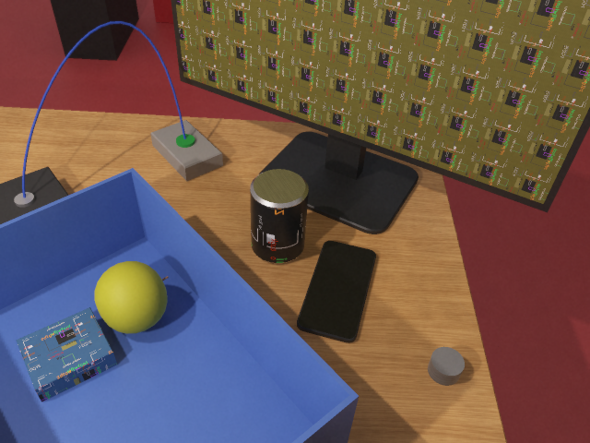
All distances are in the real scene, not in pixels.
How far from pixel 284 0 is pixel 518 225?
1.334 meters

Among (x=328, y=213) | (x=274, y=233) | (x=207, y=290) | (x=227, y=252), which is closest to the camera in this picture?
(x=207, y=290)

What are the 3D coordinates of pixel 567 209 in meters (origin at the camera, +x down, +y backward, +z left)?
(-0.042, -1.869, -0.913)

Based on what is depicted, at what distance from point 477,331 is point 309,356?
0.889ft

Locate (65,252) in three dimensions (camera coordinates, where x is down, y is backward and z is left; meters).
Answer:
(0.039, -0.697, 0.286)

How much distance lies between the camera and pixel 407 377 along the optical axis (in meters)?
0.640

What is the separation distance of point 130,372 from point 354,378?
253 millimetres

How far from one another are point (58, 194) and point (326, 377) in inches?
19.23

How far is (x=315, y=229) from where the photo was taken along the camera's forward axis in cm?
80.5

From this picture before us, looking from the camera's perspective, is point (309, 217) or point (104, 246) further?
point (309, 217)

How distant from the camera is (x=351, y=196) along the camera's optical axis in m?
0.844

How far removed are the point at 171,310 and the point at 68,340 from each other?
0.122 meters

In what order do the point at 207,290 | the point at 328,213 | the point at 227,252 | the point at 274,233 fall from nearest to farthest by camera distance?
the point at 207,290 < the point at 274,233 < the point at 227,252 < the point at 328,213

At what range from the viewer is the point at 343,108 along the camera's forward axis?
78.8 cm

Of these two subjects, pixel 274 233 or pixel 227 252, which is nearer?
pixel 274 233

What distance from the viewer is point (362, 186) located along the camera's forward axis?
86.1cm

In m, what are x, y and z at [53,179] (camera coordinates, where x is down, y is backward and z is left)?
(-0.061, -0.807, 0.350)

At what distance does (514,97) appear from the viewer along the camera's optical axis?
65.5cm

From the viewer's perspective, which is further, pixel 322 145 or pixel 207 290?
pixel 322 145

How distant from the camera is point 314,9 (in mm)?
716

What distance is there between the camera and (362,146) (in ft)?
2.665

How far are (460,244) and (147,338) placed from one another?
1.276 m

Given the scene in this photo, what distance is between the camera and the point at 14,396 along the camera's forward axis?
0.601 meters
